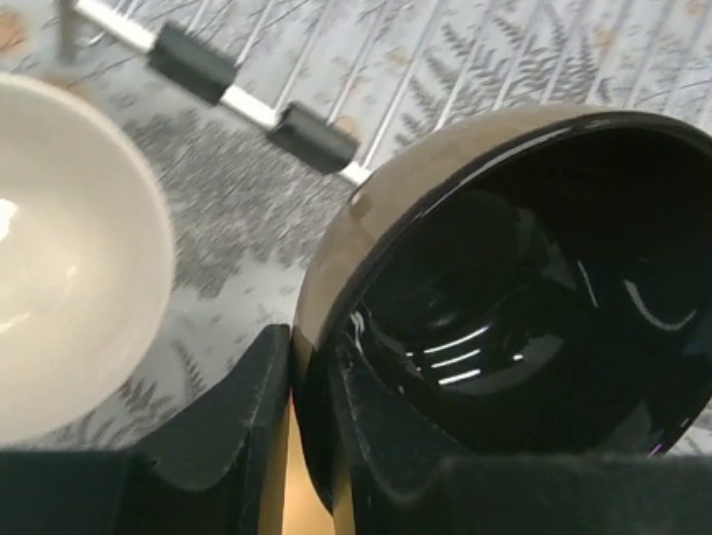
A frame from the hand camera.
range to the spot at pixel [263, 390]: 0.103 m
closest to lens, the spot at pixel [10, 83] or the spot at pixel [229, 290]: the spot at pixel [10, 83]
further back: the spot at pixel [298, 96] or the spot at pixel [426, 367]: the spot at pixel [298, 96]
foreground pick, the spot at pixel [191, 491] vs the spot at pixel [584, 358]: the spot at pixel [191, 491]
